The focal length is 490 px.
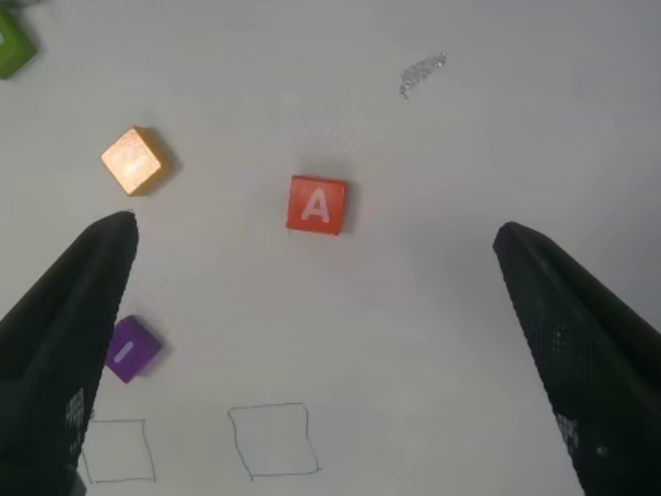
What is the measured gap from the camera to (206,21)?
0.276 m

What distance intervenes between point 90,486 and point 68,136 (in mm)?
236

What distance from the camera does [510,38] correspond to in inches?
10.61

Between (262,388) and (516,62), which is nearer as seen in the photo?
(516,62)

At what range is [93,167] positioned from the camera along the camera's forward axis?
0.951 ft

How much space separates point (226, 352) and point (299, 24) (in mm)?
198

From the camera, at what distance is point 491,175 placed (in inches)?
10.95

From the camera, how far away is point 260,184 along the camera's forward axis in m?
0.286

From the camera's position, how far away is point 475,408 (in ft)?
0.963

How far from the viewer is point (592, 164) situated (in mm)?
275

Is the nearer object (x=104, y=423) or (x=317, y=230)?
(x=317, y=230)

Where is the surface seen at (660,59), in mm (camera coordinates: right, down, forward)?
(167, -96, 267)

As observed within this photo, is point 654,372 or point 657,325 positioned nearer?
point 654,372

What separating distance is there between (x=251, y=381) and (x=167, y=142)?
0.155 meters

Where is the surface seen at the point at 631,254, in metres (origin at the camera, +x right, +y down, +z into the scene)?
(0.160, 0.004, 0.279)

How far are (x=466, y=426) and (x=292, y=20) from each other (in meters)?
0.255

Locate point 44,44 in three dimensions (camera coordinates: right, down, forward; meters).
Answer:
(-0.176, -0.126, 0.283)

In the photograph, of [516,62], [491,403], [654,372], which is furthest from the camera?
[491,403]

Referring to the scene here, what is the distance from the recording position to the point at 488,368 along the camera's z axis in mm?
291

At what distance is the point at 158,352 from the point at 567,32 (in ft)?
0.967

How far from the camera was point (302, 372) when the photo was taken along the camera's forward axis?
29.7 centimetres

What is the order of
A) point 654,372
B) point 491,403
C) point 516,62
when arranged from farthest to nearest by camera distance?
point 491,403, point 516,62, point 654,372

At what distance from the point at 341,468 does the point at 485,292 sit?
0.454 ft
